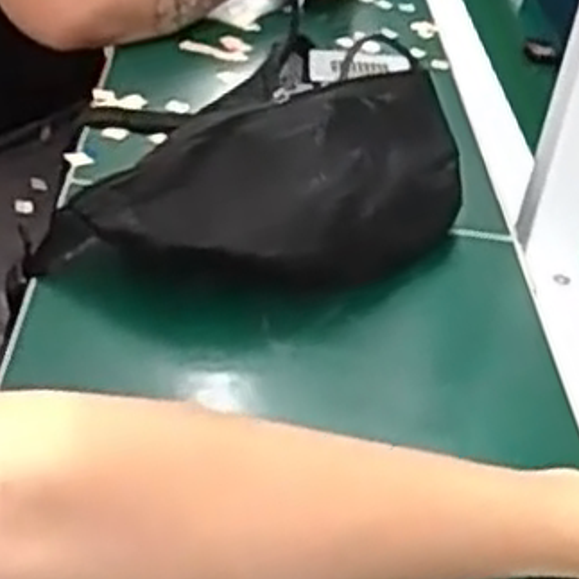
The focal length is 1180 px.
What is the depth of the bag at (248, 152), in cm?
73.1
